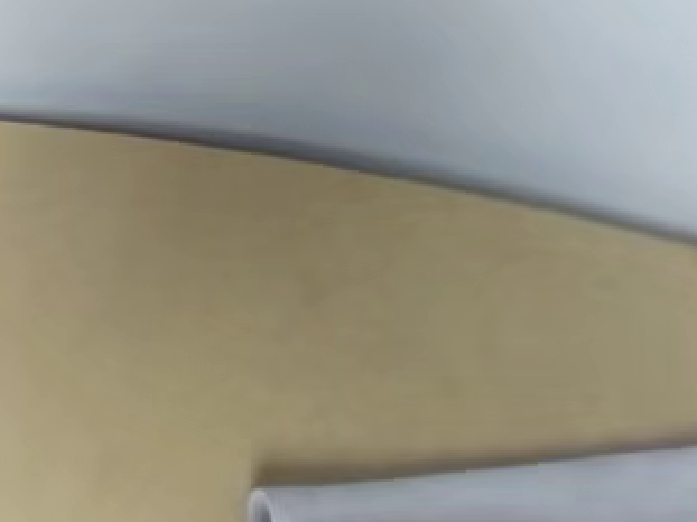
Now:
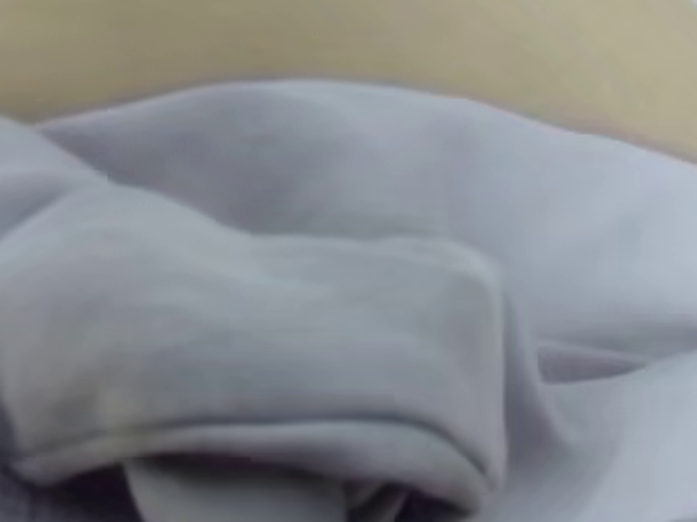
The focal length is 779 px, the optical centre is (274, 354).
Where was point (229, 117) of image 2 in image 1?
[481, 505]
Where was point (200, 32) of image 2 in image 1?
[465, 456]
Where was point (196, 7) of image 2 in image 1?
[462, 441]
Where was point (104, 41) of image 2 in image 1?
[426, 472]
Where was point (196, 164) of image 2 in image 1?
out of view
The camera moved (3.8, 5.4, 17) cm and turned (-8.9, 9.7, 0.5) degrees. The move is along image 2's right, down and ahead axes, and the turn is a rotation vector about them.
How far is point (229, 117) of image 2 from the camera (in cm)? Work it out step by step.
Same point in image 1: (481, 505)
Lens distortion: too large to triangulate
Estimated depth: about 13.4 cm
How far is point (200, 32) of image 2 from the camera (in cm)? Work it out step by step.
Same point in image 1: (465, 456)
Lens distortion: too large to triangulate
Estimated depth: about 13.9 cm
